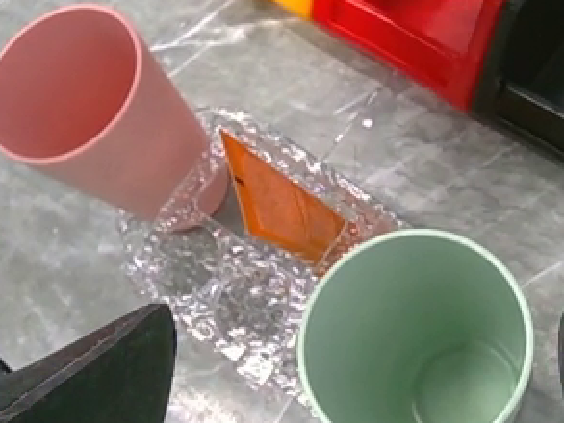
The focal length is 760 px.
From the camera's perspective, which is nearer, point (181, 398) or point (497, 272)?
point (497, 272)

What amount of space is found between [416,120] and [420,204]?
0.182 feet

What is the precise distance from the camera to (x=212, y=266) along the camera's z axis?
37.7 cm

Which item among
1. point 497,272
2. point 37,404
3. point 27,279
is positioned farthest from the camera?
point 27,279

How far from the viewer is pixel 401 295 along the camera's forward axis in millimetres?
325

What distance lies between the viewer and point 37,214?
53.1cm

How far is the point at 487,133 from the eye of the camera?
0.432 meters

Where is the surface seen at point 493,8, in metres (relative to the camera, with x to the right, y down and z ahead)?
(0.107, -0.103, 0.376)

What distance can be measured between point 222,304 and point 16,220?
8.87 inches

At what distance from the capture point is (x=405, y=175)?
44.2 centimetres

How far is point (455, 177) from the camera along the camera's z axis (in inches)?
16.92

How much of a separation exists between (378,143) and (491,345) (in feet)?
0.471

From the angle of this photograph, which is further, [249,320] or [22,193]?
[22,193]

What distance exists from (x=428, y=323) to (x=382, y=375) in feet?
0.111

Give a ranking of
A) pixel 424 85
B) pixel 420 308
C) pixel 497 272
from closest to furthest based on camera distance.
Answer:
1. pixel 497 272
2. pixel 420 308
3. pixel 424 85

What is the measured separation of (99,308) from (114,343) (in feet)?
1.228

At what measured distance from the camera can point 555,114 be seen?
1.232 ft

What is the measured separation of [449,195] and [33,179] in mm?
288

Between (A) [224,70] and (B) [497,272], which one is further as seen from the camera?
(A) [224,70]

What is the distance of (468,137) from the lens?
0.436 m

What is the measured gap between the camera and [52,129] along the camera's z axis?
0.425 m

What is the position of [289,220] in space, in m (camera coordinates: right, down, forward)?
(0.004, 0.004, 0.316)

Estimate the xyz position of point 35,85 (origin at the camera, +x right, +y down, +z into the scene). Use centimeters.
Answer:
(-12.6, -6.5, 41.5)
